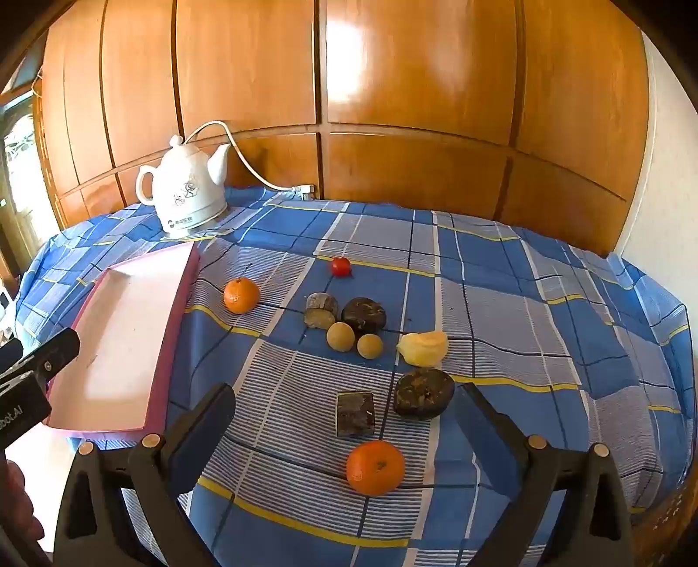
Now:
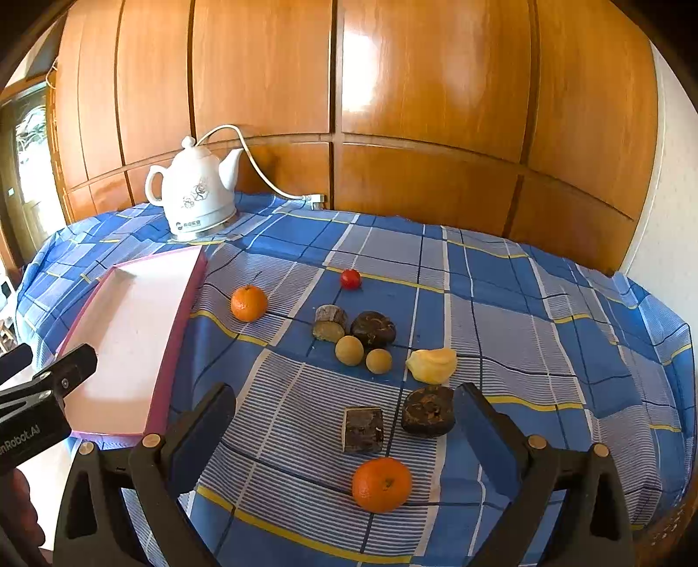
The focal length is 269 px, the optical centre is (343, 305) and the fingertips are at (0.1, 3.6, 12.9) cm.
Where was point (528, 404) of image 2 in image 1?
[522, 385]
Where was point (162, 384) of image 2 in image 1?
[160, 378]
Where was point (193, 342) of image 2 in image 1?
[188, 336]
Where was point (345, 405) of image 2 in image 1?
[337, 390]
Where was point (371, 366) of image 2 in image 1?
[363, 351]
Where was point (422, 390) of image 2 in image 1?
[413, 373]
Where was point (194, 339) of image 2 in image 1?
[190, 333]
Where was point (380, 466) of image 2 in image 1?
[372, 449]
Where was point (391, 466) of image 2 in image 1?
[383, 448]
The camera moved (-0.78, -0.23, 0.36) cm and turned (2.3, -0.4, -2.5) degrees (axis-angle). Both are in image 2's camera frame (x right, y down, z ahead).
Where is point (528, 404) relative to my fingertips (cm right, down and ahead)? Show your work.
In image 1: (522, 385)
Lens distortion: too large to triangulate
Depth by eye ≈ 20.2 cm
Right of the camera ≈ 18.0 cm
Down from the camera ≈ 9.6 cm
Offset = (right, down, depth) − fingertips = (18.0, 9.6, 20.2) − (0.1, 3.6, 12.9) = (17.9, 6.0, 7.3) cm
Is that point where the fingertips would close? no
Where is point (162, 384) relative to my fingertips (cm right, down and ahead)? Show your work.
In image 1: (160, 378)
Lens distortion: too large to triangulate
Depth by eye ≈ 18.4 cm
Right of the camera ≈ -15.5 cm
Down from the camera ≈ 6.8 cm
Offset = (right, down, depth) − fingertips = (-15.5, 6.8, 18.4) − (0.1, 3.6, 12.9) = (-15.6, 3.2, 5.5) cm
Is that point where the fingertips would close? no
